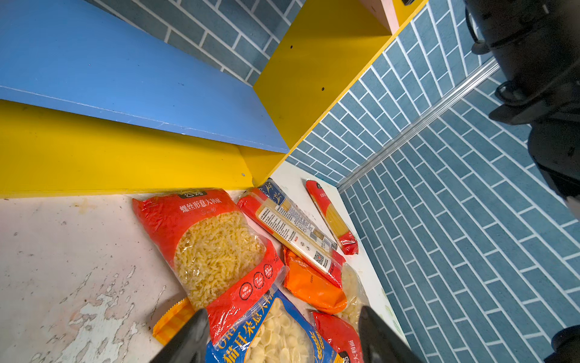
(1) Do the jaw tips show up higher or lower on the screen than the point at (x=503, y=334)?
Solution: The jaw tips are higher in the picture.
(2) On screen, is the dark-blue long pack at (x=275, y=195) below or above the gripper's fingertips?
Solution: In the frame, the dark-blue long pack at (x=275, y=195) is above the gripper's fingertips.
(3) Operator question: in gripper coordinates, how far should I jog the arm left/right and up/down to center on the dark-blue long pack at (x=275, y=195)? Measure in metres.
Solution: The gripper should go 0.01 metres left and 0.15 metres down.
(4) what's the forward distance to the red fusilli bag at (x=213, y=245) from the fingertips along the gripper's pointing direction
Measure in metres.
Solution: 0.18 metres forward.
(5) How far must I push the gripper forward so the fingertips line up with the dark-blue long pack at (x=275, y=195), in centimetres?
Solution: About 42 centimetres along the axis.
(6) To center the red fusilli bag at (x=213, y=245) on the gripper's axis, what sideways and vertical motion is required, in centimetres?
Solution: To center the red fusilli bag at (x=213, y=245) on the tool axis, the gripper moves 10 centimetres left and 11 centimetres down.
